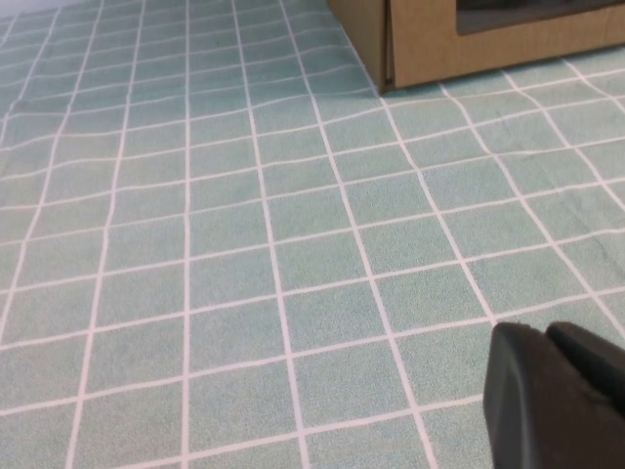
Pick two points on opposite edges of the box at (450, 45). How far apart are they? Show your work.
True size ≈ 19.1 cm
Edges: (354, 45), (610, 45)
Size in the image = 610 - 354 = 256 px
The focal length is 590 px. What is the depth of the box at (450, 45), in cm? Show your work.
Depth = focal length * true size / size in the image = 590 * 19.1 / 256 = 44.0 cm
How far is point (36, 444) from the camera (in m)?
0.252
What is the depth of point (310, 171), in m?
0.377
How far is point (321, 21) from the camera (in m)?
0.547
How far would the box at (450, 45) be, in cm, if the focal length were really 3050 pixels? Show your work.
Depth = focal length * true size / size in the image = 3050 * 19.1 / 256 = 227.6 cm
